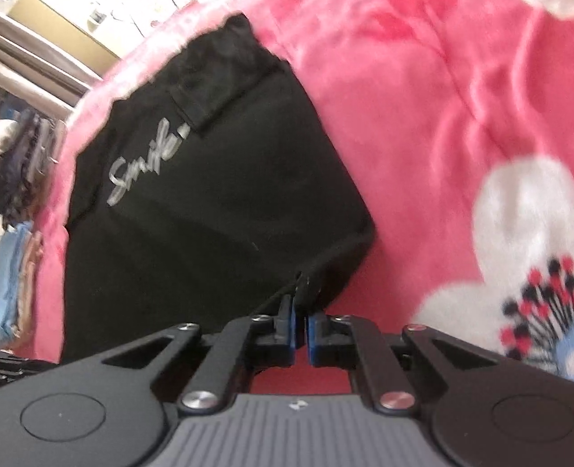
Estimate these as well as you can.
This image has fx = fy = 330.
(1) Going by depth from the camera, is the point at (40, 184) the nearer one relative to the point at (288, 254)? Write 1 for yes and 0 for no.
Solution: 0
(2) Going by depth from the camera, is the pink flowered blanket near (449, 105) the nearer one relative to the point at (39, 209)? Write 1 for yes and 0 for no.
Solution: 1
(3) Going by depth from the camera, is the point at (425, 37) the nearer one relative to the point at (101, 414)? Write 1 for yes and 0 for no.
Solution: 0
(4) Going by depth from the camera, is the point at (154, 36) the nearer one relative to the point at (139, 173)? Write 1 for yes and 0 for no.
Solution: 0
(5) I'd like to know the distance between the pink flowered blanket near (449, 105) and the point at (139, 173). (in centimetres) Tell me briefly.
Solution: Around 39.8 cm, point to point.
